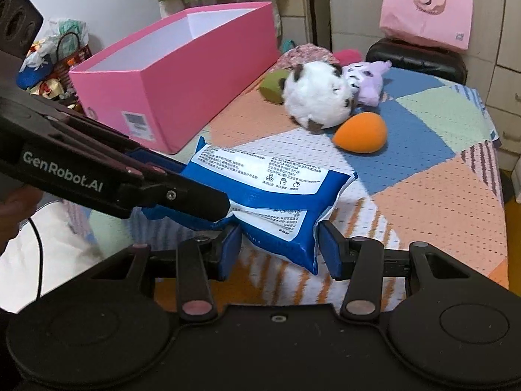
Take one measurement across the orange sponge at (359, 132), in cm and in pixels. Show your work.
Actual size ≈ 3.9 cm
Edge pixels: (359, 113), (359, 153)
Size in pixels = 153 - 113 = 40 px
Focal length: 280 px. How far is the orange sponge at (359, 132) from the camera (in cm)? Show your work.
Distance from the camera = focal length · actual size / size in pixels = 280 · 3.9 / 40 = 27.3 cm
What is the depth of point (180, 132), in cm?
30.6
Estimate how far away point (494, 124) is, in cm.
92.2
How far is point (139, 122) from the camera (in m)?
0.289
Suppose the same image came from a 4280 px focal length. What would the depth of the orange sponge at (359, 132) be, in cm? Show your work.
Distance from the camera = focal length · actual size / size in pixels = 4280 · 3.9 / 40 = 417.3 cm
